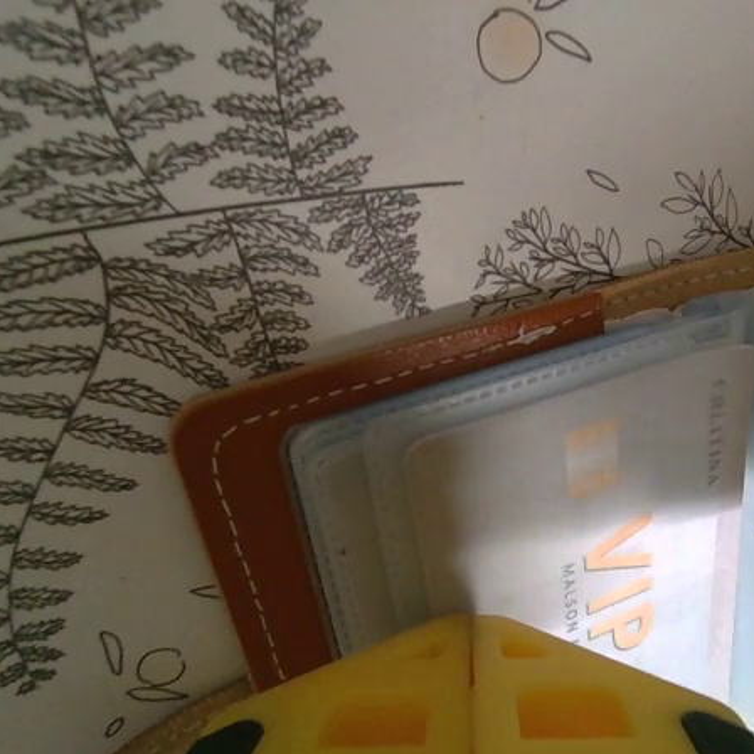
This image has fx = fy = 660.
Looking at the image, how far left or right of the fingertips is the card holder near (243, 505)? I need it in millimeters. Left: 27 mm.
